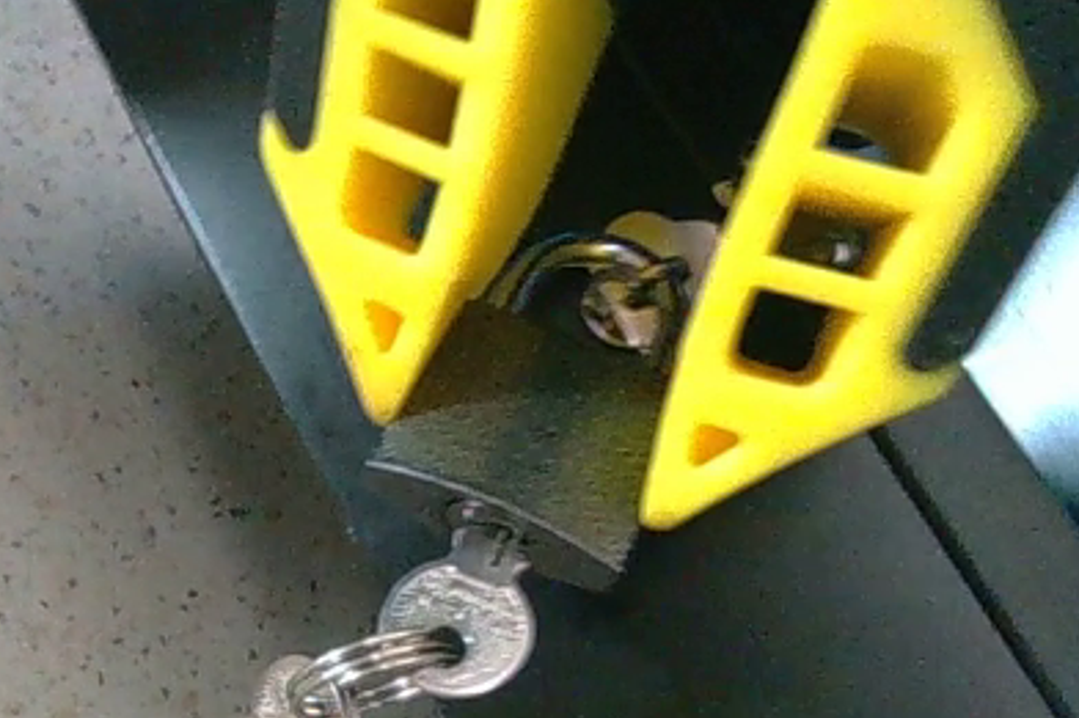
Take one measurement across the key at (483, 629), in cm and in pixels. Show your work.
Real size ~ 1.6 cm
Endpoints: (425, 564), (518, 669)
Size in the image = sqrt((518 - 425)**2 + (669 - 564)**2) = 140 px
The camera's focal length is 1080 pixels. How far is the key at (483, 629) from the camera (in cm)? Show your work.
Depth = focal length * real size / size in the image = 1080 * 1.6 / 140 = 12.3 cm
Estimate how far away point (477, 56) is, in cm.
10.6
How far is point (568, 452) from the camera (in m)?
0.124
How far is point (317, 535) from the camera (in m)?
0.287
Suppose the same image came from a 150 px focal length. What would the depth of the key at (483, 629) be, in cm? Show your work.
Depth = focal length * real size / size in the image = 150 * 1.6 / 140 = 1.7 cm
